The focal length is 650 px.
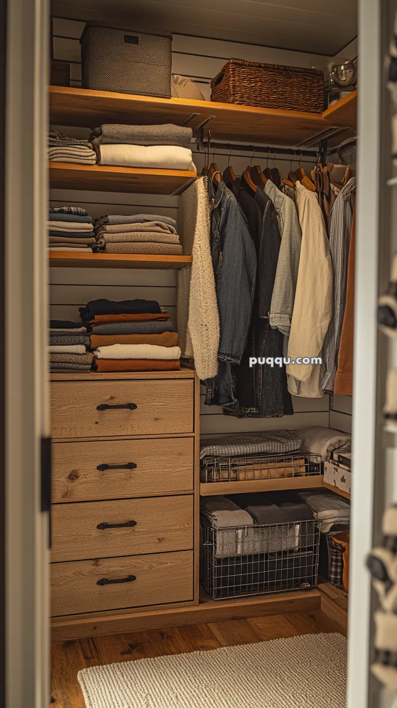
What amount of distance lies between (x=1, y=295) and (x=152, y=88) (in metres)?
1.96

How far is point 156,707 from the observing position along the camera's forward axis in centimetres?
218

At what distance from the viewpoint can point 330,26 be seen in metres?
3.10

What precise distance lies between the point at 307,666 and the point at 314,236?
1728 mm

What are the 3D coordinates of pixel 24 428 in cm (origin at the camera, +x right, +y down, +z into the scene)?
(-28, 12, 105)

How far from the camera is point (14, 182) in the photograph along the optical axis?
104 centimetres

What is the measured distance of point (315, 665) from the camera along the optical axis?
243 centimetres

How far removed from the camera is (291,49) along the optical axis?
3.36m

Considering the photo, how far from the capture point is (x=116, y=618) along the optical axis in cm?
268

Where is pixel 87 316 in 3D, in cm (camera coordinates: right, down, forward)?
(-48, -16, 281)

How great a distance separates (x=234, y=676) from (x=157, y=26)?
2.87 m

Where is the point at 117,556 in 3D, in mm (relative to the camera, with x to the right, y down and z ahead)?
(-339, 843, 2686)

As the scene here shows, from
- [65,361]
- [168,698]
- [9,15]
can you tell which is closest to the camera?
[9,15]

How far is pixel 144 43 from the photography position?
269 cm

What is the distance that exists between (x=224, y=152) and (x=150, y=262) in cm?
89

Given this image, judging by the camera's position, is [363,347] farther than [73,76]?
No

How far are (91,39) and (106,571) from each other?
219cm

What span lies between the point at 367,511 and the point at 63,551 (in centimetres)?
182

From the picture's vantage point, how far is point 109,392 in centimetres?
266

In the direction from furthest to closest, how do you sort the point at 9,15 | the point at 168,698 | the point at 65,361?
the point at 65,361
the point at 168,698
the point at 9,15

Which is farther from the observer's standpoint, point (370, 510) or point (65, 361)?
point (65, 361)

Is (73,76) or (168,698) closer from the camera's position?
(168,698)

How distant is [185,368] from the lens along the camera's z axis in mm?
2879
